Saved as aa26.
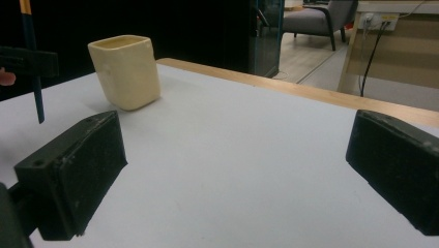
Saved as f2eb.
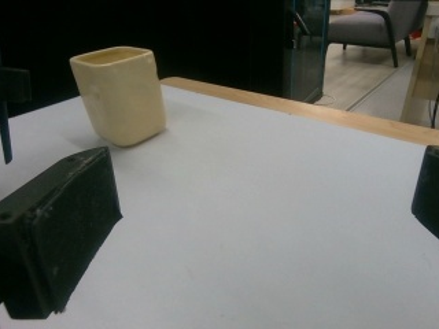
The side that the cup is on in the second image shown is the left.
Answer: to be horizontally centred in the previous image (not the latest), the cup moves right.
